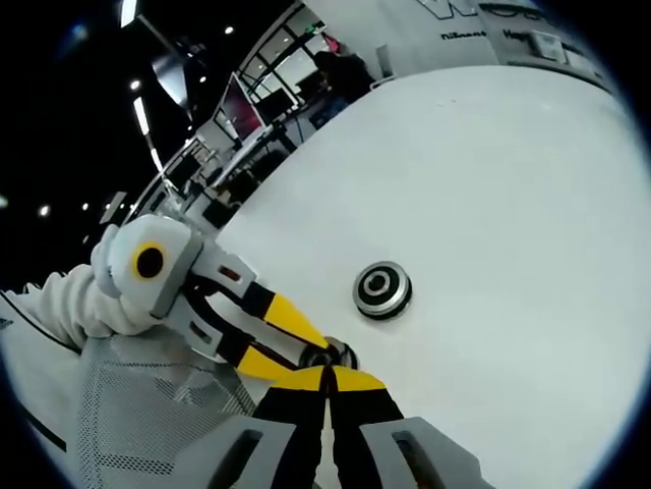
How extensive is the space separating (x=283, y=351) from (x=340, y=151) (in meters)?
0.38

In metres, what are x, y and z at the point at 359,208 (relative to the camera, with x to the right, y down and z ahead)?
(0.036, -0.059, 0.246)

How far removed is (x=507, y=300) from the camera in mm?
104

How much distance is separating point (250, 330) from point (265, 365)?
111 millimetres

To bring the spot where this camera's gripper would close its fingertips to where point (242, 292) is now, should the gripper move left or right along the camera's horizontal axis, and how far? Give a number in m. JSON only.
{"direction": "left", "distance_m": 0.066}

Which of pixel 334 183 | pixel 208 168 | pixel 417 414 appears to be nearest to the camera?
pixel 417 414

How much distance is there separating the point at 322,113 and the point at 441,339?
6.682ft

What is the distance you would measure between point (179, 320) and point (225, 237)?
0.37m

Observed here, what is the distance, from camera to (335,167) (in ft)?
1.17

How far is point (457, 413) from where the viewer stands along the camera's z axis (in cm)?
8.4

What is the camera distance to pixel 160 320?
13.6 cm

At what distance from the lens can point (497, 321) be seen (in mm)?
101

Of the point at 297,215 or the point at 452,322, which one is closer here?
the point at 452,322

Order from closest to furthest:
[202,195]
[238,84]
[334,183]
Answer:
[334,183]
[238,84]
[202,195]

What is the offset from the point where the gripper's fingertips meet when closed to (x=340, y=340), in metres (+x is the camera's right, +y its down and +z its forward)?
(0.005, 0.002, 0.034)

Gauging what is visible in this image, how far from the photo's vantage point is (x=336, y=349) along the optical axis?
5.45 inches

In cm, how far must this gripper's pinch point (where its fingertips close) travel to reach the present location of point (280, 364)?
3.6

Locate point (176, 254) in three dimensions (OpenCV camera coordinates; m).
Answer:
(-0.110, -0.004, 0.128)

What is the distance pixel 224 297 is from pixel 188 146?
434.8 cm

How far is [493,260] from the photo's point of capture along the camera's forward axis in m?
0.12

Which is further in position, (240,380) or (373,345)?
(240,380)

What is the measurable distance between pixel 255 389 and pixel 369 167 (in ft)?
1.03

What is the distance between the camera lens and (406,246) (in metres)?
0.18

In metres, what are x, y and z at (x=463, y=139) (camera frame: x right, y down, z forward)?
(0.183, -0.163, 0.216)

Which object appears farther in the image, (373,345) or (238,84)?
(238,84)

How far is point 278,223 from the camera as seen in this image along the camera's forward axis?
0.34m

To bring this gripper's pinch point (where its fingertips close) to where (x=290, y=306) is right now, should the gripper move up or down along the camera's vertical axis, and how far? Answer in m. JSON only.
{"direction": "up", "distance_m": 0.030}
